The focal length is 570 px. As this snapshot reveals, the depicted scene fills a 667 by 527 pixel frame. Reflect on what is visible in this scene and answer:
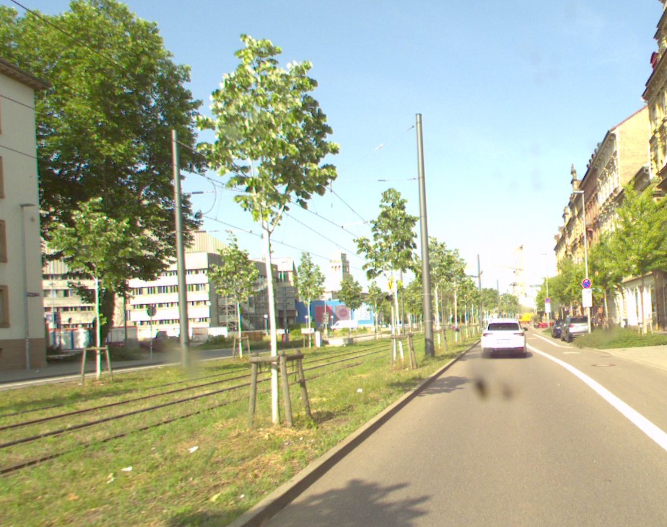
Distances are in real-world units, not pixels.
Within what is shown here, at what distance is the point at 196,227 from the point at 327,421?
38356 mm

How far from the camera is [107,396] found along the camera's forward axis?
17.5 meters

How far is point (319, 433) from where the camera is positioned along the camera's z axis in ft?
25.2

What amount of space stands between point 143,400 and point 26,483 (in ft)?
27.8

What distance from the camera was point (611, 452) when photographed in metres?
5.66

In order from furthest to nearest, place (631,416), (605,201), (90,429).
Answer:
(605,201), (90,429), (631,416)

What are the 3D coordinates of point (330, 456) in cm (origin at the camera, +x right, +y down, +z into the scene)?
(1, 205, 624)

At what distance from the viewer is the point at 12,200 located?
114 feet

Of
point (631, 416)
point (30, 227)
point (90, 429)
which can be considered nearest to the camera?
point (631, 416)

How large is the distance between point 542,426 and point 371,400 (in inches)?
149

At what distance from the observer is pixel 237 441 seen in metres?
7.99

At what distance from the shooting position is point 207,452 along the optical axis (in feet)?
24.8

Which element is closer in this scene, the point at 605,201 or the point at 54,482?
the point at 54,482

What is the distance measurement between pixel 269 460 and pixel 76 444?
14.4 feet

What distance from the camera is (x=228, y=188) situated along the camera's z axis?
9.17 metres

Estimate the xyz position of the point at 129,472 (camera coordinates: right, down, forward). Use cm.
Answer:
(-218, 235, 718)

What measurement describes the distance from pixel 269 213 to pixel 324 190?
2.63 feet

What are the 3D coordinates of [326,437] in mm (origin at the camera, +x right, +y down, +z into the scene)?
(-36, 2122, 7186)

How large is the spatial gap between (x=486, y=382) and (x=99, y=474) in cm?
858

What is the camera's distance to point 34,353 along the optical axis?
3482 cm

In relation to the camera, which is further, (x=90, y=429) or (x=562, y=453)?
(x=90, y=429)

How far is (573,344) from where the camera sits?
95.6 ft

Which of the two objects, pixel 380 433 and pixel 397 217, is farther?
pixel 397 217
